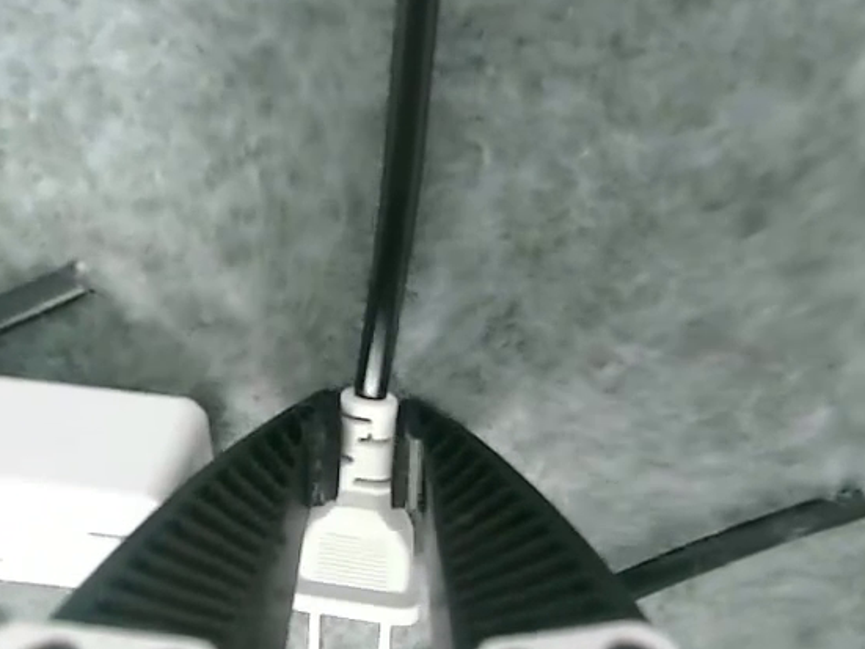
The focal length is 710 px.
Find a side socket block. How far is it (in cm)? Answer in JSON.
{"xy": [38, 472], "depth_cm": 9.6}
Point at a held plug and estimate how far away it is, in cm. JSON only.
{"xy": [355, 547], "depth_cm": 11.6}
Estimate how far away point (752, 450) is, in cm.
11.9
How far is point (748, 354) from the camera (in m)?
0.11
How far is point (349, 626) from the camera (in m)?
0.14
